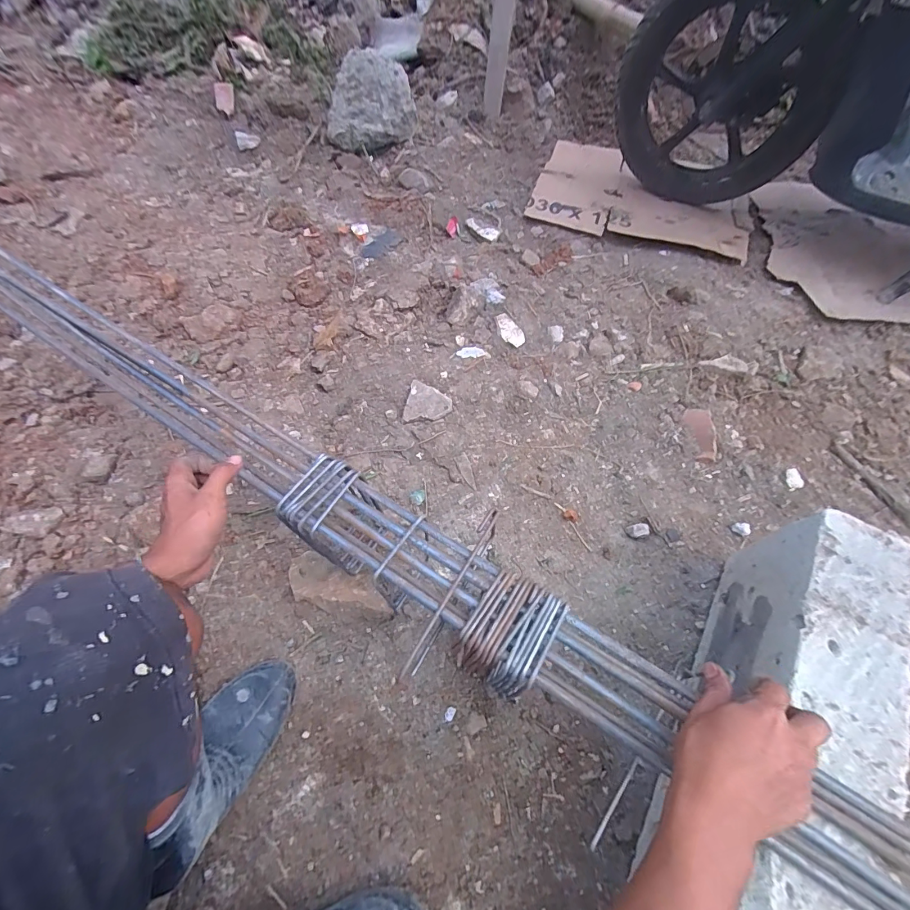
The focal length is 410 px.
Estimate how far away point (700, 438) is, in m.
0.77
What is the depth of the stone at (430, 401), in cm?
79.6
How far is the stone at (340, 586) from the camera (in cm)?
60.9
